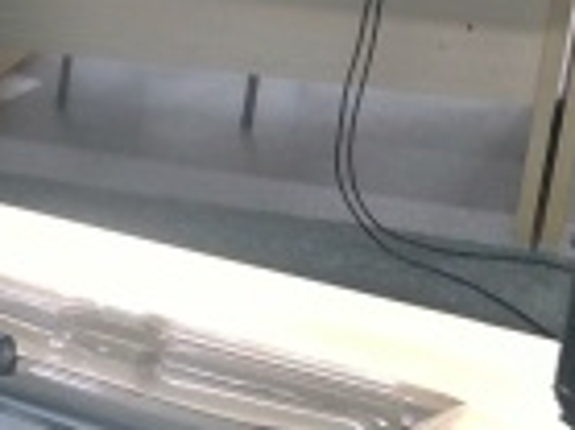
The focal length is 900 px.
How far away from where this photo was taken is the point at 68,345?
295mm

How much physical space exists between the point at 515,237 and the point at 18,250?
124.8 centimetres

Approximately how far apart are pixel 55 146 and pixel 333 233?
0.608 m

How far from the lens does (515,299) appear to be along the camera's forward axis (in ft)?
4.548

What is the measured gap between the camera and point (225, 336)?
1.014 feet

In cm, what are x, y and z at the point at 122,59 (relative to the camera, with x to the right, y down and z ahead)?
(-28.0, -26.4, 150.5)

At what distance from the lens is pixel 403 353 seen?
0.309 meters

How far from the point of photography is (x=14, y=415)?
0.123 m

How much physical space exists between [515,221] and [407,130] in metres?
0.352

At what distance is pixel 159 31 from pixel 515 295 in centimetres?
66.6

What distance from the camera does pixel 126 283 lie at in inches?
13.15

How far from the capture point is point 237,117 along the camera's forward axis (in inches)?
72.88

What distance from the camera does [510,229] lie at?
1536 mm

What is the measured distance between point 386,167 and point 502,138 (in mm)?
225

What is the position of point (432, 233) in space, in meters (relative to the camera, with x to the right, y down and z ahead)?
(0.219, 0.028, 1.530)

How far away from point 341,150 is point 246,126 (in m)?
0.243

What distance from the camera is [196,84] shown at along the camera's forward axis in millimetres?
1982

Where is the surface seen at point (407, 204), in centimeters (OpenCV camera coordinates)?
(19.0, -1.9, 159.6)

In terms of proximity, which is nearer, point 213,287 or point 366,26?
point 213,287
